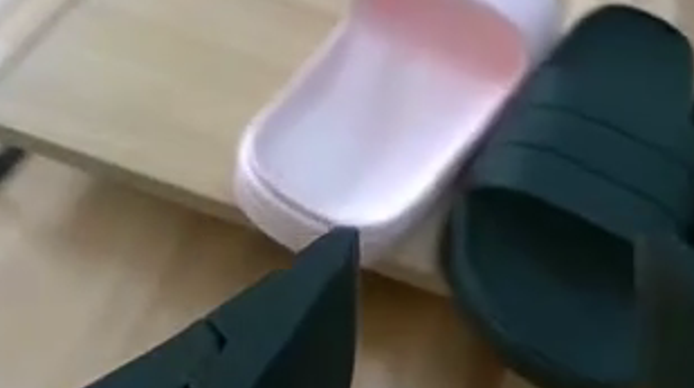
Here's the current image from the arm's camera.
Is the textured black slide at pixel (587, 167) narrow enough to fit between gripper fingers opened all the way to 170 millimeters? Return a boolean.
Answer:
true
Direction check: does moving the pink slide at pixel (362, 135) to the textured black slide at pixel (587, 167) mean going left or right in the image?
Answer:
right
